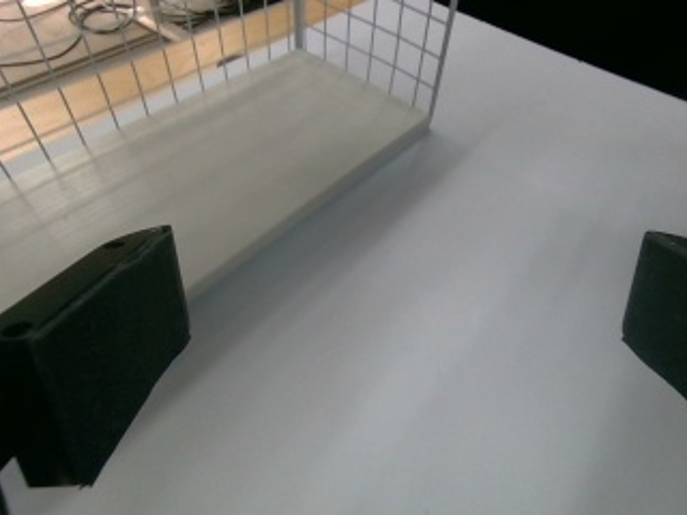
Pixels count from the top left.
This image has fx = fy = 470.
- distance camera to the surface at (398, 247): 311 millimetres
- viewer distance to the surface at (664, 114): 430 millimetres
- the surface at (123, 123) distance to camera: 366 millimetres
